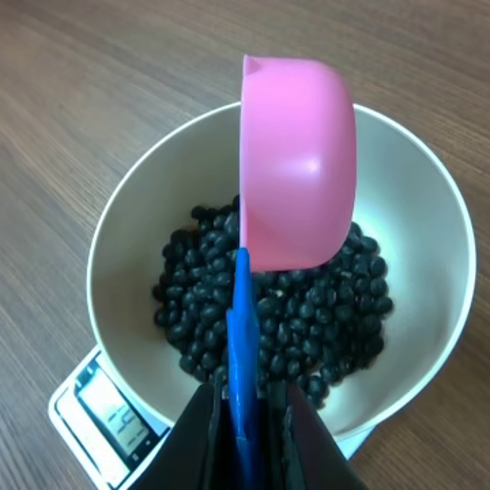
If the white scale seen at (113,434) were slid to the pink scoop seen at (298,135), which way would it move in the image, down or up?
up
Does moving the pink scoop seen at (298,135) to where the white bowl seen at (410,206) is mean moving it farther from the camera or closer to the camera?
farther
Measured against the white bowl seen at (410,206), does the pink scoop seen at (298,135) sit left or right in the frame?
left
Which way must the white scale seen at (113,434) move to reach the white bowl seen at (410,206), left or right?
right
The direction from the white scale seen at (113,434) to the white bowl seen at (410,206) in the image: down or up?
up
If the robot picked up the pink scoop seen at (298,135) and carried it to the white scale seen at (113,434), would that object end up farther from the camera or closer to it than where it started?
farther
Can you confirm whether the pink scoop seen at (298,135) is narrower than 7 cm? (yes/no)
Yes
